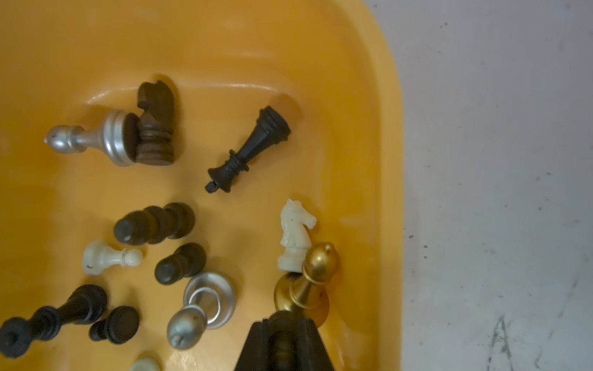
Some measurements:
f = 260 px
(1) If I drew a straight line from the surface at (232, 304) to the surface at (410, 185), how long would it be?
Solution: I'd say 4.0 in.
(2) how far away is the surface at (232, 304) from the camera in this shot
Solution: Around 4.8 in.
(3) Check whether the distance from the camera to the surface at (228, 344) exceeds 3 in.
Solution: yep
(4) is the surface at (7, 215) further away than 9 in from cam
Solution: nope
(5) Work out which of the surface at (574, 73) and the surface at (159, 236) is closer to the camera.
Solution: It's the surface at (159, 236).
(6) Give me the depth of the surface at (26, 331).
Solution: 3.5 in, roughly.
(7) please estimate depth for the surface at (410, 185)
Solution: 5.2 in, roughly.
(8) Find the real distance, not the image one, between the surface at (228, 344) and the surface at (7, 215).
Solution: Roughly 4.5 in in a straight line.
